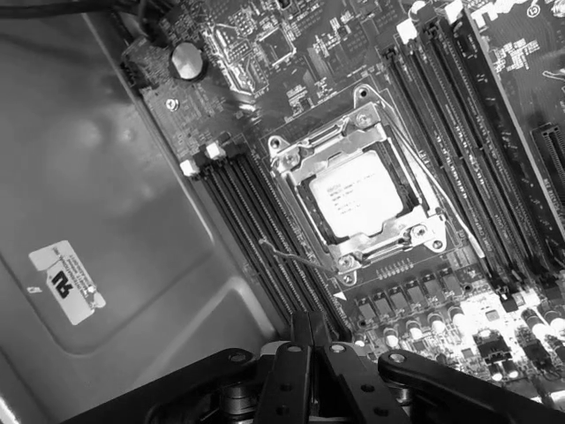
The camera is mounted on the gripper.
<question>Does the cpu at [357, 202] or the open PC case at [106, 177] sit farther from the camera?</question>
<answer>cpu</answer>
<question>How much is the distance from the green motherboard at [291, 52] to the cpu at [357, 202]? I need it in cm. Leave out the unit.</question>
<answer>9</answer>
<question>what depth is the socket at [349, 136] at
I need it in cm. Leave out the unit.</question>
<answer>19</answer>
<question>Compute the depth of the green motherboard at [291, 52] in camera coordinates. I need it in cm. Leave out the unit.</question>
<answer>19</answer>
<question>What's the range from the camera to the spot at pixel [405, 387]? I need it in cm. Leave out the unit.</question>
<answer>9</answer>
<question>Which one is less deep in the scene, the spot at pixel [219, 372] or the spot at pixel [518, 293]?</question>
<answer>spot at pixel [219, 372]</answer>
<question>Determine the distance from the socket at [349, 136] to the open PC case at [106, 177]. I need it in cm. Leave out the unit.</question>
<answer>13</answer>
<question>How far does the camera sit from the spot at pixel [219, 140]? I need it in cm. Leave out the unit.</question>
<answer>21</answer>
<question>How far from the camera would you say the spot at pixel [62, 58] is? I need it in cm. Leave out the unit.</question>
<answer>17</answer>
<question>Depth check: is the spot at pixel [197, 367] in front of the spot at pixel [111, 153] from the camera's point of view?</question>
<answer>Yes</answer>
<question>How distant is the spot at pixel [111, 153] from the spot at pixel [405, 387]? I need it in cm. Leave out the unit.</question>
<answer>17</answer>
